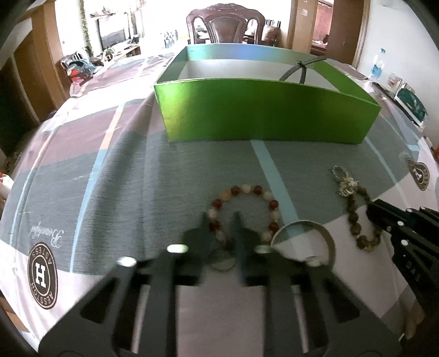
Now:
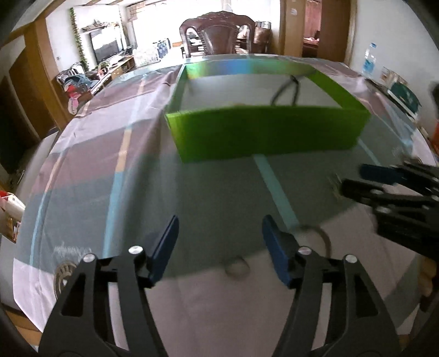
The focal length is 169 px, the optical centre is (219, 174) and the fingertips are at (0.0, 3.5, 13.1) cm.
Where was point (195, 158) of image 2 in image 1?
[185, 137]
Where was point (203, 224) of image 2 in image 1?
[185, 212]
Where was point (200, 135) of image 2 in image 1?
[191, 109]
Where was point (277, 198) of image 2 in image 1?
[275, 189]
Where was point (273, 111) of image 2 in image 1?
[275, 85]
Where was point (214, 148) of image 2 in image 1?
[206, 127]
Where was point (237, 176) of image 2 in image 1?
[230, 161]
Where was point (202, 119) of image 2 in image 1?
[194, 89]
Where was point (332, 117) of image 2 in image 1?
[339, 103]
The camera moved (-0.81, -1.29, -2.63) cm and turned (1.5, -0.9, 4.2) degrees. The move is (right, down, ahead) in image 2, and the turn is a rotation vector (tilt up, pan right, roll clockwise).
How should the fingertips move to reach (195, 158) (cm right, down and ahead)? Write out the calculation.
In image 1: (185, 137)
Lens distortion: small
Without the rotation = (185, 137) rotated by (-1.5, 0.9, -4.2) degrees = (185, 144)
Parallax in y = 144 - 158 = -14 px
Pixels from centre = 144 - 174 = -30 px
Depth = (focal length * move down - pixels from centre * move ahead) / parallax = (169 * (-1.29) - (-30) * (-2.63)) / (-14) = (-218.01 - 78.9) / (-14) = -296.91 / (-14) = 21.2 cm
Right of the camera = (x - centre x) * depth / focal length = (195 - 219) * 21.2 / 169 = -3.0 cm
Down from the camera = (y - centre y) * depth / focal length = (158 - 174) * 21.2 / 169 = -2.0 cm
From the fingertips = (right, down, depth) - fingertips = (-3.0, -2.0, 21.2) - (0.0, 3.5, 13.1) = (-3.0, -5.5, 8.1) cm
Between the fingers? no
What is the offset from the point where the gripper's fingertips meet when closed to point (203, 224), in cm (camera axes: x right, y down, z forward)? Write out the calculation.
In image 1: (185, 212)
Lens distortion: too large to triangulate
Depth by eye ≈ 16.3 cm
Right of the camera ≈ -1.6 cm
Down from the camera ≈ 5.0 cm
From the fingertips = (right, down, depth) - fingertips = (-1.6, 5.0, 16.3) - (0.0, 3.5, 13.1) = (-1.6, 1.5, 3.2) cm
Between the fingers? no
